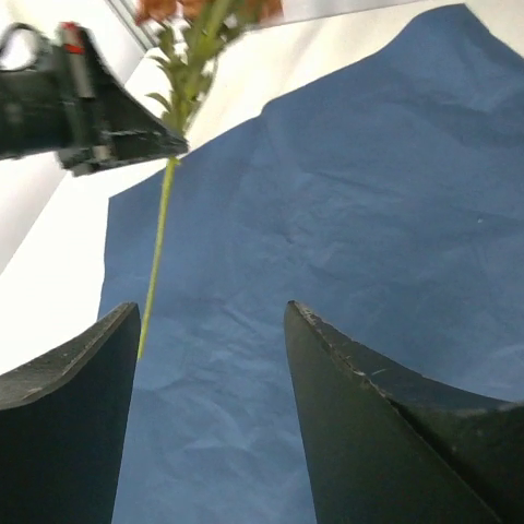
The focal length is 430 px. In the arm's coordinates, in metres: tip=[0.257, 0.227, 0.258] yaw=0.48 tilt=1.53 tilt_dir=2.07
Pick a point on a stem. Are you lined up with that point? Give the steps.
Stem: at (155, 270)
Going straight down, the gripper lands at: (386, 451)
Error right in the image ≈ -0.214 m
Error up in the image ≈ 0.231 m
Image right, in the arm's axes = (cos(yaw), sin(yaw)) = (cos(0.48), sin(0.48)) = (0.887, 0.462)
Image up, in the arm's axes = (-sin(yaw), cos(yaw)) = (-0.462, 0.887)
Move = error right × image right + error up × image up = -0.214 × (0.887, 0.462) + 0.231 × (-0.462, 0.887) = (-0.297, 0.106) m
New position = tip + move = (0.257, 0.227) + (-0.297, 0.106) = (-0.040, 0.333) m
Length of the move = √((-0.297)² + 0.106²) = 0.315 m
Lined up (within 0.02 m)? 0.315 ≥ 0.02, so no
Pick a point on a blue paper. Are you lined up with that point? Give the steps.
Blue paper: at (385, 199)
Going straight down, the gripper lands at: (386, 451)
Error right in the image ≈ 0.055 m
Error up in the image ≈ 0.227 m
Image right, in the arm's axes = (cos(yaw), sin(yaw)) = (cos(0.48), sin(0.48)) = (0.887, 0.462)
Image up, in the arm's axes = (-sin(yaw), cos(yaw)) = (-0.462, 0.887)
Move = error right × image right + error up × image up = 0.055 × (0.887, 0.462) + 0.227 × (-0.462, 0.887) = (-0.056, 0.227) m
New position = tip + move = (0.257, 0.227) + (-0.056, 0.227) = (0.201, 0.454) m
Length of the move = √((-0.056)² + 0.227²) = 0.234 m
Lined up (within 0.02 m)? 0.234 ≥ 0.02, so no
